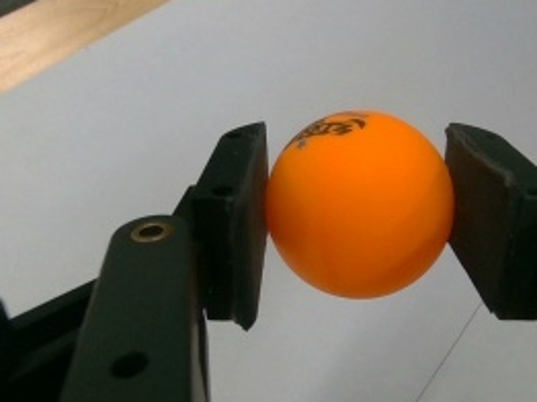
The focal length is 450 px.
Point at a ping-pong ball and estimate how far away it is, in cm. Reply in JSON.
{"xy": [359, 197], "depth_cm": 9.5}
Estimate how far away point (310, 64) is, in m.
0.309
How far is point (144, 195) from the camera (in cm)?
24.2
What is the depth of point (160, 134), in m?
0.265
